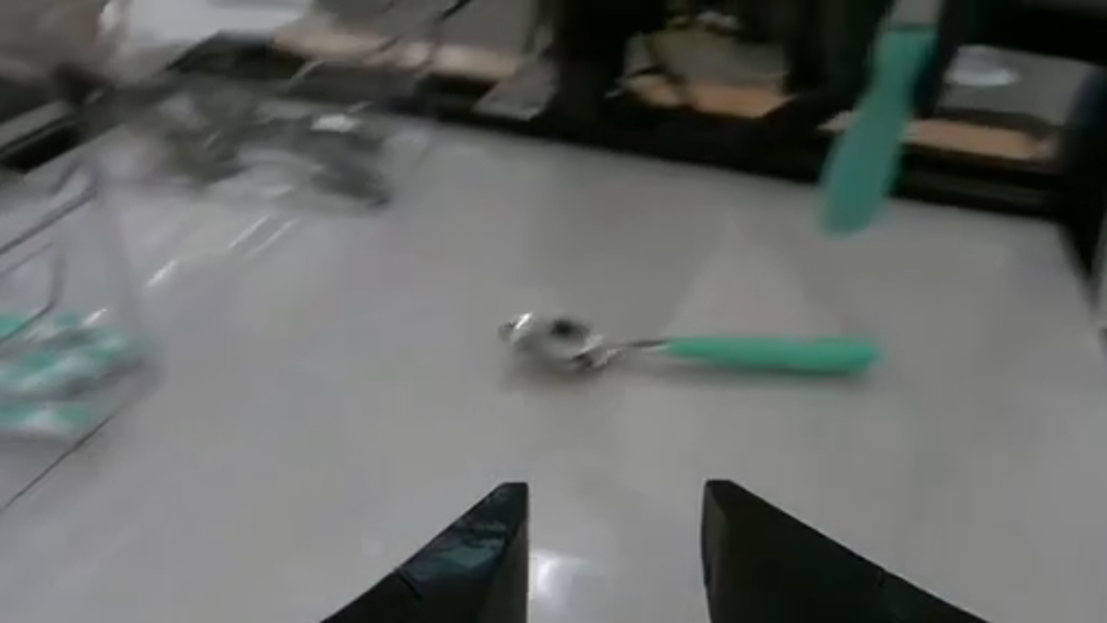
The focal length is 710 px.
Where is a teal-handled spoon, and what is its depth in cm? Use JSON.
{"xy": [560, 338], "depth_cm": 38.6}
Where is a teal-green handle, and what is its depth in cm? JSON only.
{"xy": [807, 356], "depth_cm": 37.3}
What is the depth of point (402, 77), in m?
0.611
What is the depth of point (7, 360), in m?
0.349
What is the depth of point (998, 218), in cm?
51.4
